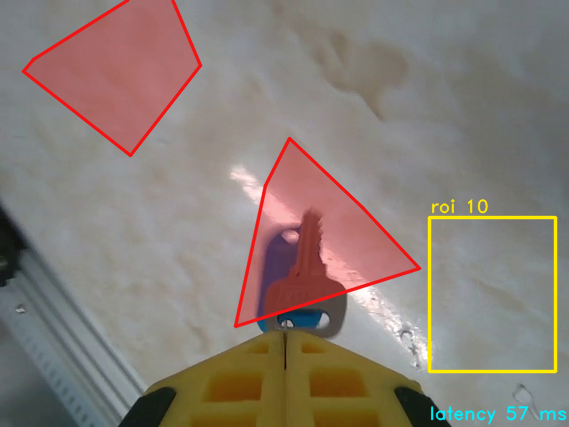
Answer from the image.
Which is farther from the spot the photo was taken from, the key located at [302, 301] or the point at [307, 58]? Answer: point at [307, 58]
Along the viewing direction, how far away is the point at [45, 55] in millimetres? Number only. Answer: 250
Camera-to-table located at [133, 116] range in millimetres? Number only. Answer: 222
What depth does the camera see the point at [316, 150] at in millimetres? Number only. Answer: 172
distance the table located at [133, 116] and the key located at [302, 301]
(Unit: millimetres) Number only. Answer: 178
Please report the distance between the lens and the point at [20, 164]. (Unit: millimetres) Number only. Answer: 295
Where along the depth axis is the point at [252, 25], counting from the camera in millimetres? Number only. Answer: 173
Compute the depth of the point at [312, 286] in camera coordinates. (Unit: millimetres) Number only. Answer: 109
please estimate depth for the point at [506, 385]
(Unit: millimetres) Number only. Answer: 153
